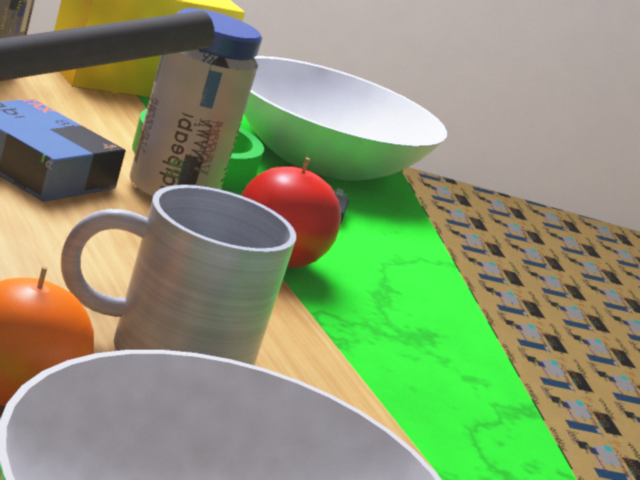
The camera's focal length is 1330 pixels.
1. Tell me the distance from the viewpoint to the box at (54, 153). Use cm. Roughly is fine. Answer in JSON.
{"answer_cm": 82}
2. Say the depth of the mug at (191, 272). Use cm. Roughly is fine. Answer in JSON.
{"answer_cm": 64}
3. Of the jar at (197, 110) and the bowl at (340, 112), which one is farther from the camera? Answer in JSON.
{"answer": "bowl"}
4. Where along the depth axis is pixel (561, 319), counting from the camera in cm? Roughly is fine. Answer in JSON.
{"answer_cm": 343}
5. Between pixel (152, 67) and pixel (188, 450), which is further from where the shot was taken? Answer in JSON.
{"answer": "pixel (152, 67)"}
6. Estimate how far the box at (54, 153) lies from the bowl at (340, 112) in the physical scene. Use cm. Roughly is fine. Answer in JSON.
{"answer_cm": 37}
